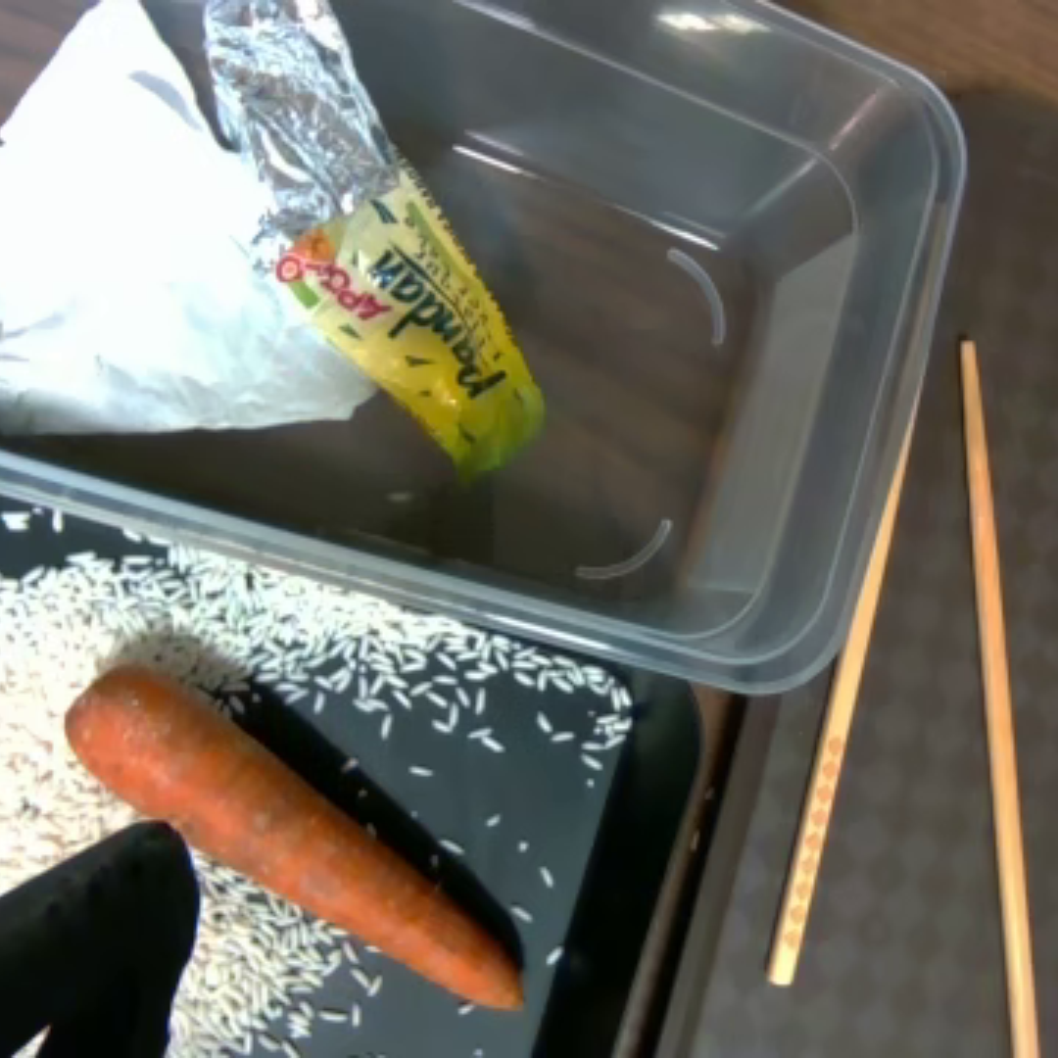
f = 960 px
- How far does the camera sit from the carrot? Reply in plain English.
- Maybe 220 mm.
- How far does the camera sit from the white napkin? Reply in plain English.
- Maybe 232 mm.
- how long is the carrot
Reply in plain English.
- Estimated 134 mm.
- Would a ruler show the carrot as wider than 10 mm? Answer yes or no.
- Yes
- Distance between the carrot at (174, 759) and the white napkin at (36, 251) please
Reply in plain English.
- They're about 129 mm apart.
